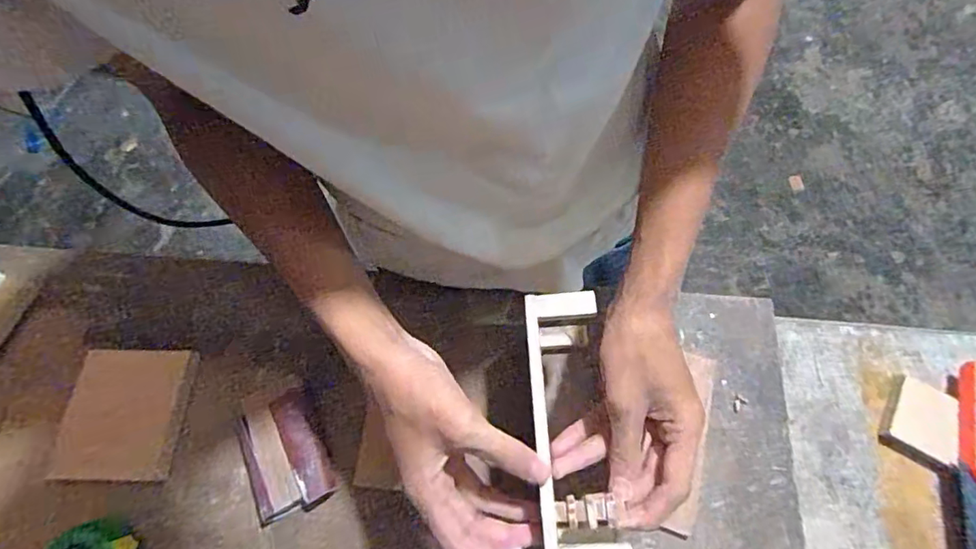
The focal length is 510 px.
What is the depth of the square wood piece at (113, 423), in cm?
49.6
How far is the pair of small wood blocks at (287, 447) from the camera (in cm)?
46.8
